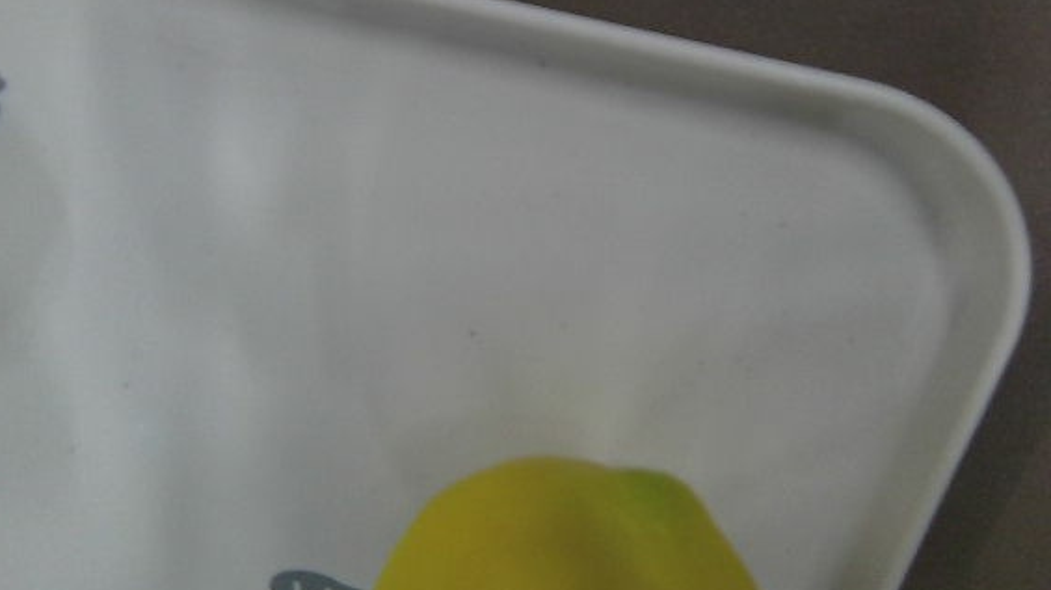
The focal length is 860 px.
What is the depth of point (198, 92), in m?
0.167
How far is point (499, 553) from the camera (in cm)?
13.4
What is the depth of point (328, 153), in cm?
16.4
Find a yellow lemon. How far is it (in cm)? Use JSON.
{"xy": [553, 566], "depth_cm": 13.0}
